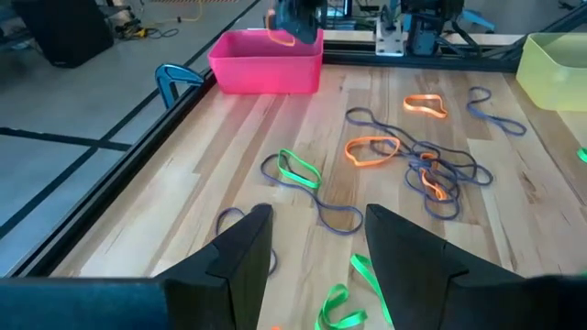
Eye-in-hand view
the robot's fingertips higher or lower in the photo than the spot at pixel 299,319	higher
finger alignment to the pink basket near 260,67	7 centimetres to the left, 4 centimetres up
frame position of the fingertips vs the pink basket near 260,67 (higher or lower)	lower
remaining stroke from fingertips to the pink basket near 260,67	39 centimetres
